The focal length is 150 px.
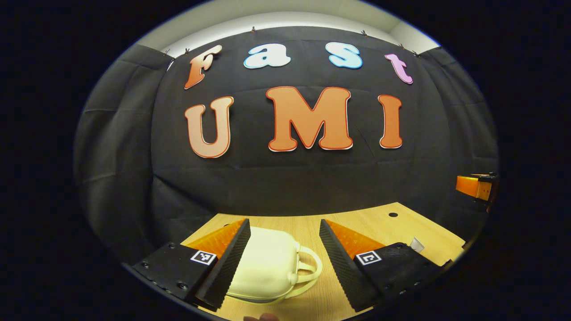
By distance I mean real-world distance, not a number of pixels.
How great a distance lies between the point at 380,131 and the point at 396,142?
0.12 meters

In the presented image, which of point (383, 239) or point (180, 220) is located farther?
point (180, 220)

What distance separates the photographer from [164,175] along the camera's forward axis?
1.969ft

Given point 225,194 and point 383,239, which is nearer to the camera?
point 383,239

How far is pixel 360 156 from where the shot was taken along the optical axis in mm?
577

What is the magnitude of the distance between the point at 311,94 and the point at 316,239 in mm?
718

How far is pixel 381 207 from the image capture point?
689 mm

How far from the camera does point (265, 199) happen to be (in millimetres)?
663

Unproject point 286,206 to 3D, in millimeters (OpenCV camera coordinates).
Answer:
(7, 241, 671)

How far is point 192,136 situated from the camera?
57.8 cm

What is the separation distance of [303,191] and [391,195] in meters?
0.52

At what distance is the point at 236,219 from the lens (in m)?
0.70

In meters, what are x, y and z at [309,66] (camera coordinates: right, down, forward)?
(0.112, -0.501, 0.502)

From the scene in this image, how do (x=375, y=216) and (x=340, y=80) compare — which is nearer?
(x=340, y=80)

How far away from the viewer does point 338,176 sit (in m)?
0.61

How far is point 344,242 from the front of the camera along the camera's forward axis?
0.10 m

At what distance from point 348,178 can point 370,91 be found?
47.5cm

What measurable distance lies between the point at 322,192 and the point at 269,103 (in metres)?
0.51

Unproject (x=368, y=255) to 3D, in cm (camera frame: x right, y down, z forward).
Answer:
(5.8, 7.3, 6.6)

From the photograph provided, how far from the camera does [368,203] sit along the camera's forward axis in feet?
2.07

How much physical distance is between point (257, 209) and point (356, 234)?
2.107 feet
